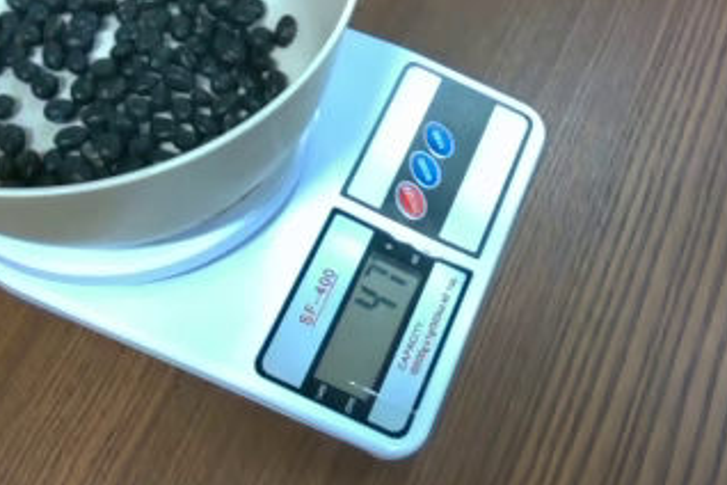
1. how wide the display is?
2.0 centimeters
2. How far does the camera sit from the scale?
25.7 centimeters
3. If I'm looking through this camera, how far away is the display?
25.8 centimeters
4. What would a ruler say the display is, lengthwise?
5.1 centimeters
